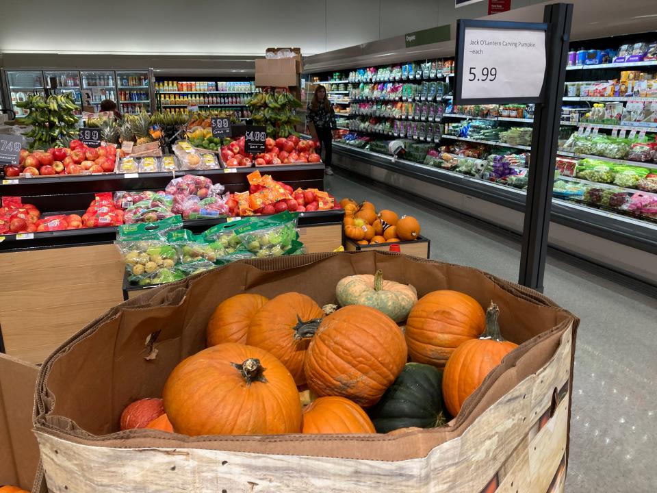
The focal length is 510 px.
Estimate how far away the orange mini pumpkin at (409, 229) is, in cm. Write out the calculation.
Opposite edges: (408, 215), (408, 241)
True size ≈ 19.5 cm
Size in pixels = 241 - 215 = 26 px
Depth = focal length × true size / size in pixels = 510 × 19.5 / 26 = 382.5 cm
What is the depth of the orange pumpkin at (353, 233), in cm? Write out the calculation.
Opposite edges: (344, 233), (364, 233)
True size ≈ 15.8 cm
Size in pixels = 364 - 344 = 20 px
Depth = focal length × true size / size in pixels = 510 × 15.8 / 20 = 402.9 cm
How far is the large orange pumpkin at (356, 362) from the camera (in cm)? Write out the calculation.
Opposite edges: (305, 358), (407, 357)
True size ≈ 22.8 cm
Size in pixels = √((407 - 305)² + (358 - 357)²) = 102 px
Depth = focal length × true size / size in pixels = 510 × 22.8 / 102 = 114.0 cm
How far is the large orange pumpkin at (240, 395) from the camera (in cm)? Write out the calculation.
Opposite edges: (162, 392), (298, 391)
True size ≈ 26.0 cm
Size in pixels = √((298 - 162)² + (392 - 391)²) = 136 px
Depth = focal length × true size / size in pixels = 510 × 26.0 / 136 = 97.5 cm
